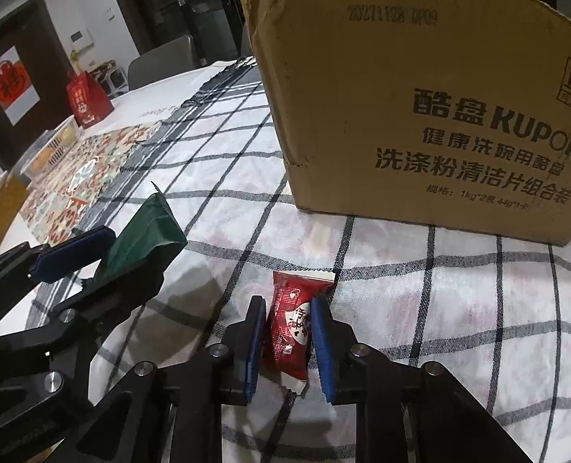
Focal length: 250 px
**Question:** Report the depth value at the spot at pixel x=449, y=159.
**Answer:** That's 10.2 centimeters.

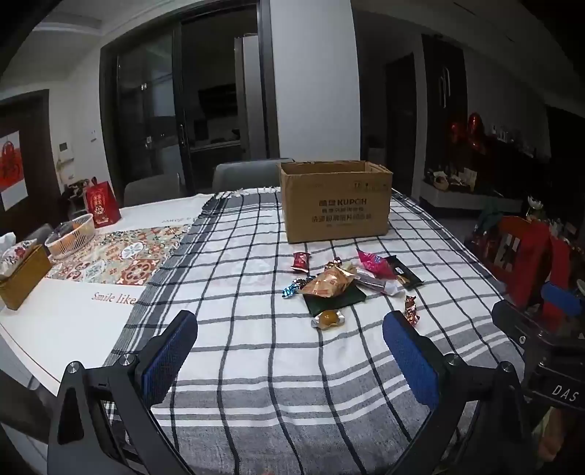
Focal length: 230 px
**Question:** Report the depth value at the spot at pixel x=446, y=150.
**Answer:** That's 206.0 centimeters.

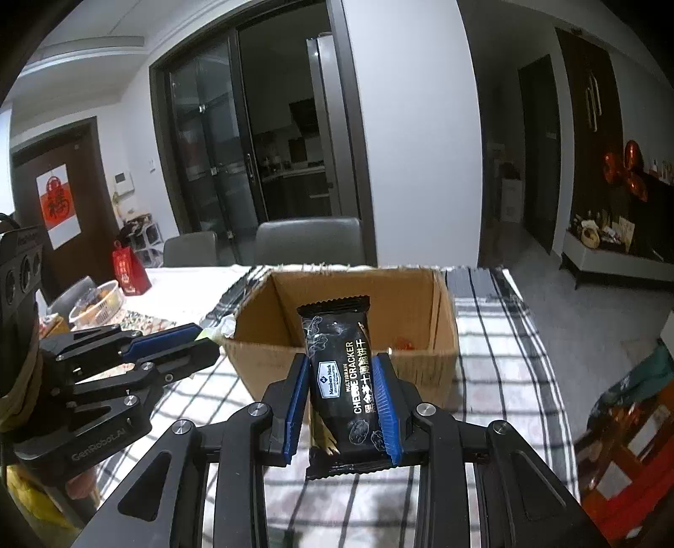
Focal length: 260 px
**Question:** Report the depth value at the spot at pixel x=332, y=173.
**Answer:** That's 156.6 centimeters.

